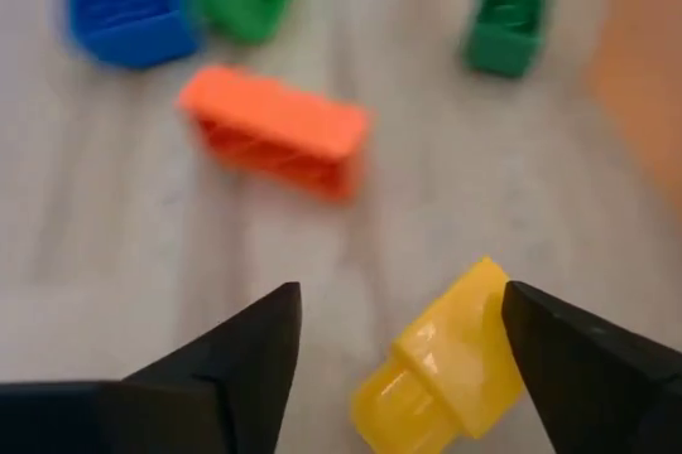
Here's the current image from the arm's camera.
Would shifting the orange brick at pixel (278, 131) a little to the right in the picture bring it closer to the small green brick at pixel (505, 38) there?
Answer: Yes
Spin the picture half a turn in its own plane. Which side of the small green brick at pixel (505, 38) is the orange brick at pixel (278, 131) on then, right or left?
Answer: Right
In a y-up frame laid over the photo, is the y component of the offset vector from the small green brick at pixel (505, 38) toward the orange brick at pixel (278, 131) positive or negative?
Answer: Negative
